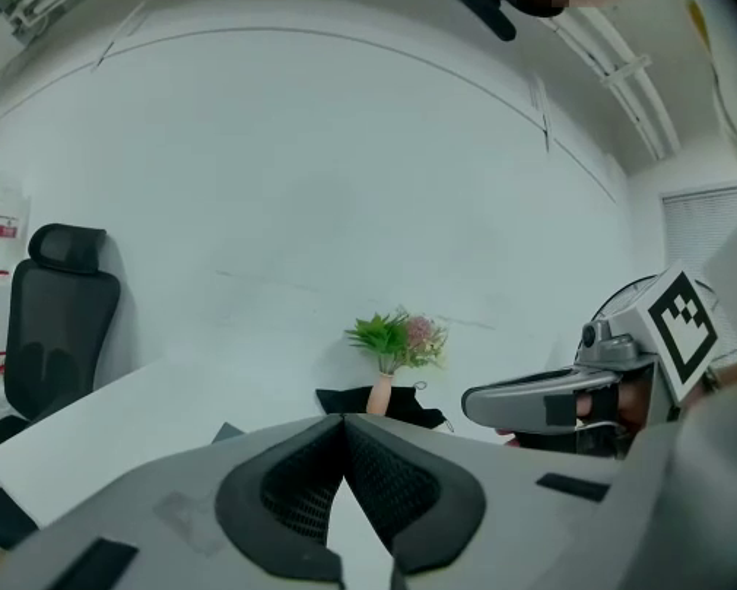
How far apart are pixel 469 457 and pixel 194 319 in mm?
741

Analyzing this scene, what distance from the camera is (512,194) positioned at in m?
0.822

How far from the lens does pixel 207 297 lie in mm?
557

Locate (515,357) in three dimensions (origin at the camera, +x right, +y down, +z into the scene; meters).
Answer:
(0.625, 0.251, 0.840)

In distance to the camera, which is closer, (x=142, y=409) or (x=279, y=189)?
(x=142, y=409)

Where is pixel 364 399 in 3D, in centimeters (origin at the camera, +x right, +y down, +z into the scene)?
(-0.7, 30.4, 60.5)

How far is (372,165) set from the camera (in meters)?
0.673

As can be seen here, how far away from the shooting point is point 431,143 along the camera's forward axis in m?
0.724

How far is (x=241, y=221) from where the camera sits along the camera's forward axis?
58.0 centimetres

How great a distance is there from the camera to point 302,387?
0.630 m

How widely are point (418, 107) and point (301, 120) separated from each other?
0.445 m

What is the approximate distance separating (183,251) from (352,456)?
74.3cm

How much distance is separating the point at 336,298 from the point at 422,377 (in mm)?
401

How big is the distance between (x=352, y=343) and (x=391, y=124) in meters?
0.769

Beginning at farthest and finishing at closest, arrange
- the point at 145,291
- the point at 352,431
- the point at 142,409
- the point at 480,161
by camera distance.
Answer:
the point at 480,161, the point at 145,291, the point at 142,409, the point at 352,431

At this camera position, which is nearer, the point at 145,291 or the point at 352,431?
the point at 352,431

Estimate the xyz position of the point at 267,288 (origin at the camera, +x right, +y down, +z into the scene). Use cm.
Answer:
(-29.4, -2.1, 60.4)

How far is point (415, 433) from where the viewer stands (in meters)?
0.087

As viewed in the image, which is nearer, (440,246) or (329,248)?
(329,248)

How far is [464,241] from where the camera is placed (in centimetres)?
76.1

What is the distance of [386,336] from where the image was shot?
0.556m

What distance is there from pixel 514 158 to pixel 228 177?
1141mm

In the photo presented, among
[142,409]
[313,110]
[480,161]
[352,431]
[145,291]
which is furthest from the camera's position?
[480,161]
